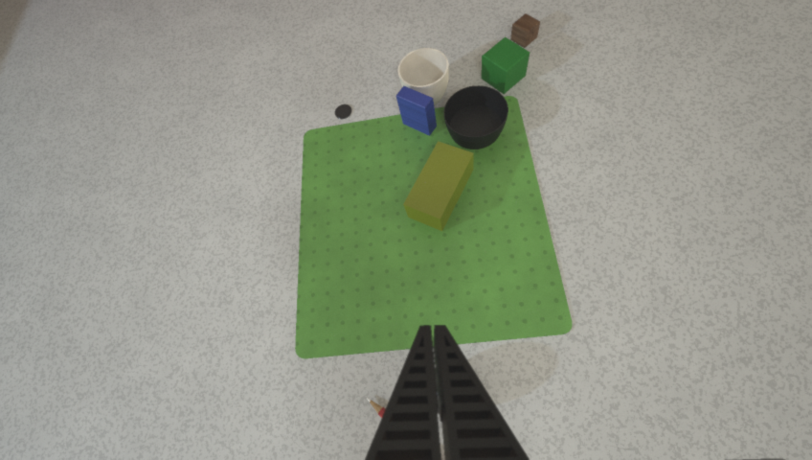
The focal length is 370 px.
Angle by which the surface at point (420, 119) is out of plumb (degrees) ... 0 deg
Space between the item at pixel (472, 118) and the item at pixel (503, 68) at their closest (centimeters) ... 2.7 centimetres
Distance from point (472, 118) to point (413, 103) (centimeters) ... 8.9 centimetres
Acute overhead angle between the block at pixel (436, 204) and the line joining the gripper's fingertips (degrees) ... 61 deg
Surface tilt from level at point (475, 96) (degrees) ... 81 deg
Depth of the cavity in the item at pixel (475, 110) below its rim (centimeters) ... 3.0 centimetres
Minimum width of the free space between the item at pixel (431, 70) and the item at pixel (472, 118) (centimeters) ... 1.8 centimetres
